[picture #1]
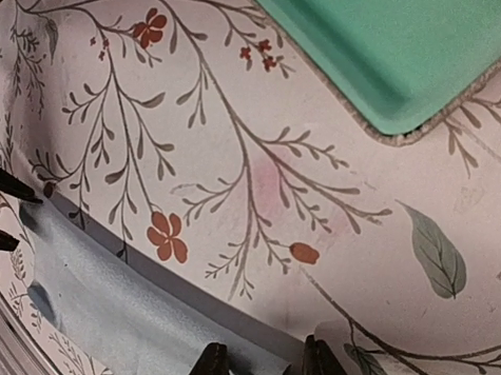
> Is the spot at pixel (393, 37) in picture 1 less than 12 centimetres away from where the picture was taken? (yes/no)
Yes
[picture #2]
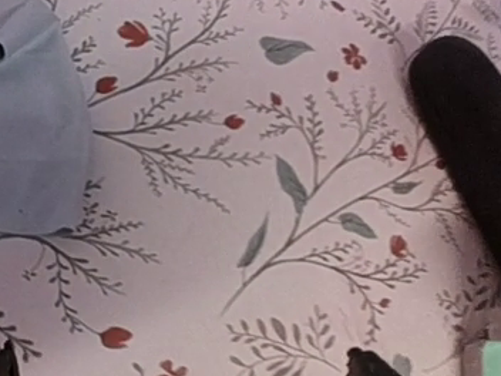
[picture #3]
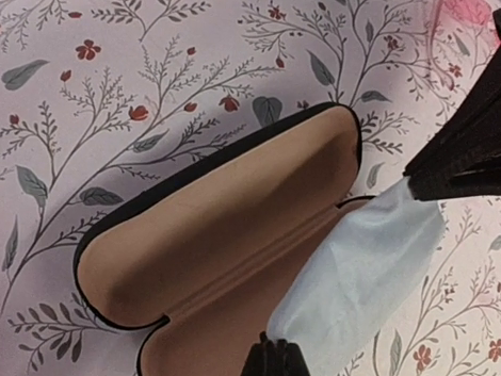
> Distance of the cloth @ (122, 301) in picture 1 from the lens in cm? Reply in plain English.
Maybe 12.8 centimetres.
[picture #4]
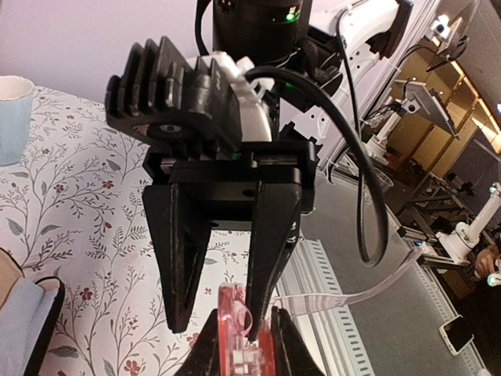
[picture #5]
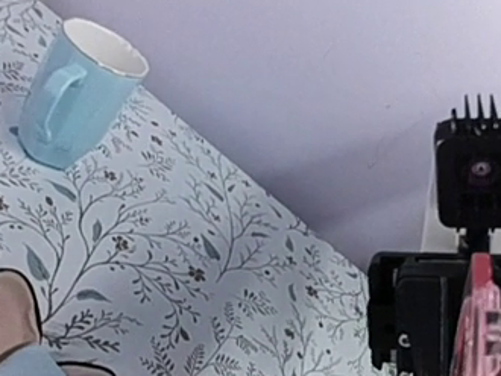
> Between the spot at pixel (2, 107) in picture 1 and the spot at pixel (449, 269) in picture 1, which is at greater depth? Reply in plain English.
The more distant is the spot at pixel (2, 107) in picture 1.
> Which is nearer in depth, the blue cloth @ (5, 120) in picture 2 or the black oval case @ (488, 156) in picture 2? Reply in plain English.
Closer: the blue cloth
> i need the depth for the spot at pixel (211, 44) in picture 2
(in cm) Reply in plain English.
Approximately 23.6 centimetres.
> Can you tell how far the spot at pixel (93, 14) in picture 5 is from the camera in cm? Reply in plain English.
That's 73.4 centimetres.
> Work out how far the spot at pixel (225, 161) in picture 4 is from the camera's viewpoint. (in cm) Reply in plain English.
Its depth is about 13.9 centimetres.
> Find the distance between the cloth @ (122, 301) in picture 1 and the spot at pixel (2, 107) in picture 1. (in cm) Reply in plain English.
The distance is about 14.5 centimetres.
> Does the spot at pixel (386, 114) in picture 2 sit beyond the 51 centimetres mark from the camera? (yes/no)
No
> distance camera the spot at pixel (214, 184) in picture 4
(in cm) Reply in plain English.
Somewhere near 13.6 centimetres.
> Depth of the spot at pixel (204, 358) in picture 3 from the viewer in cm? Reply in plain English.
It's about 15.0 centimetres away.
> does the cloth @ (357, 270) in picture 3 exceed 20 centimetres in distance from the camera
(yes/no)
No
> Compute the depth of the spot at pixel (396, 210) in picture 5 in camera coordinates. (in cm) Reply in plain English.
Roughly 70.0 centimetres from the viewpoint.
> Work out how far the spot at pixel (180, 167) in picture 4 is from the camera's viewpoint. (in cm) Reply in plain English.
That's 14.2 centimetres.
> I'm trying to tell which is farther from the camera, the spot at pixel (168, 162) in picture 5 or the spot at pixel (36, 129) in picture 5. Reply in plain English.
That would be the spot at pixel (168, 162) in picture 5.
